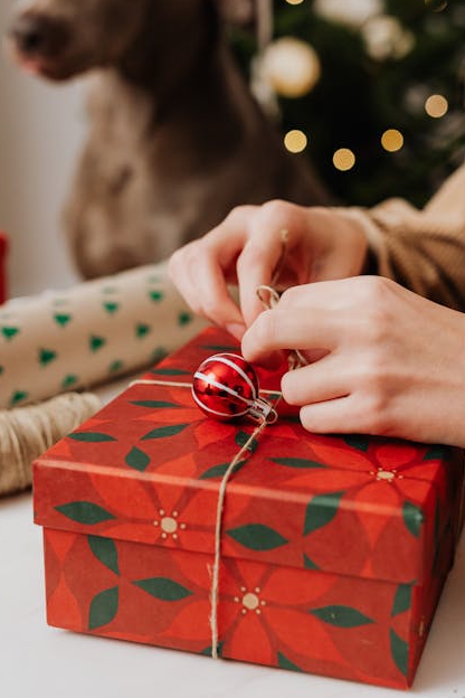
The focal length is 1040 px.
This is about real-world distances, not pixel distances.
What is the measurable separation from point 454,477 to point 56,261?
2659 mm

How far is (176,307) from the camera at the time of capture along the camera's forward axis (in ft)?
3.67

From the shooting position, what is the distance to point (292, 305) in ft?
2.23

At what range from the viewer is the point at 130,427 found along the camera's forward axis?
676 mm

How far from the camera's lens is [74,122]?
3087 millimetres

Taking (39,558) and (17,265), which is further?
(17,265)

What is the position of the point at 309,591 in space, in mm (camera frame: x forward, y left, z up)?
(609, -45, -140)

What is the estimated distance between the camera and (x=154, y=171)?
6.01 feet

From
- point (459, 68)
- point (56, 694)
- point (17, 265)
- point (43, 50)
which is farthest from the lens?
point (17, 265)

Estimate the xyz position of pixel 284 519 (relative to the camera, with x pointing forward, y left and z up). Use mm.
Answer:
(592, -30, -96)

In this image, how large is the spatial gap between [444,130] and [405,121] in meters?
0.23

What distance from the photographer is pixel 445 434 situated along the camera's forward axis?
644mm

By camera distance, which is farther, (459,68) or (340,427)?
(459,68)

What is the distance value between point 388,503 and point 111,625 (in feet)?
0.64

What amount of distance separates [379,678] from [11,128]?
8.93ft

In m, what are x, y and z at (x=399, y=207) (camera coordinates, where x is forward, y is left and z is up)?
(1.10, -0.18, 0.15)

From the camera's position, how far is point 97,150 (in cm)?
192

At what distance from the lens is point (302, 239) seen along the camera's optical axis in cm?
92

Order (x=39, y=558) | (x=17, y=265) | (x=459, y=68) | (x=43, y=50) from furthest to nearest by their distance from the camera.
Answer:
(x=17, y=265)
(x=459, y=68)
(x=43, y=50)
(x=39, y=558)

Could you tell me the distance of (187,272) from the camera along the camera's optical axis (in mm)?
880

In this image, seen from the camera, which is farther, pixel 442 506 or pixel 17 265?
pixel 17 265

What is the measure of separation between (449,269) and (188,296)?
35cm

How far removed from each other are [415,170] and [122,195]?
2.08ft
